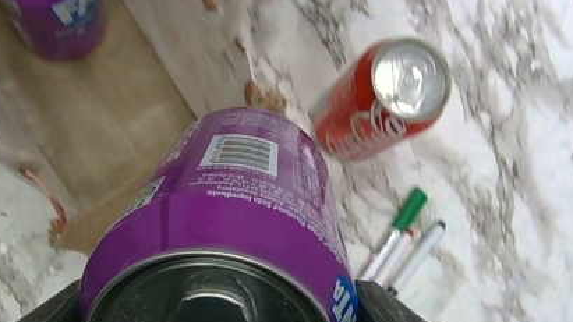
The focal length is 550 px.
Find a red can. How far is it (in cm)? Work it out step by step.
Pixel: (391, 95)
Opposite edges: (349, 68), (415, 134)
Apparent size = √((415 − 349)² + (134 − 68)²) = 93 px
Physical size ≈ 6.0 cm
Depth = focal length × physical size ÷ apparent size = 550 × 6.0 ÷ 93 = 35.5 cm
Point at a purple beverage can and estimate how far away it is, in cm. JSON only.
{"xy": [220, 303], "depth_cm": 10.5}
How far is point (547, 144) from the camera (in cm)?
48.5
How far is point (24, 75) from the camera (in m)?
0.404
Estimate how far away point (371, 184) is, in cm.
45.3
